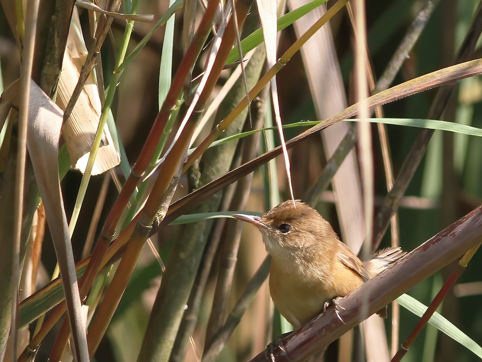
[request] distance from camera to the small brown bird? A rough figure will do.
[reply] It's 47 cm away.
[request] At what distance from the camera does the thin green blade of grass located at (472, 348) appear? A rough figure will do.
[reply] That's 36 cm.
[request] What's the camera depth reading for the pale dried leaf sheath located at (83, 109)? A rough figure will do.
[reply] The camera is 35 cm from the pale dried leaf sheath located at (83, 109).
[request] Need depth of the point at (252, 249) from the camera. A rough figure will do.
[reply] Depth: 59 cm.
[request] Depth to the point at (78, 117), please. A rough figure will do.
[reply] 35 cm, roughly.
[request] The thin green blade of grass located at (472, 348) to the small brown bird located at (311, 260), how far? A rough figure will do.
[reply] Roughly 13 cm in a straight line.
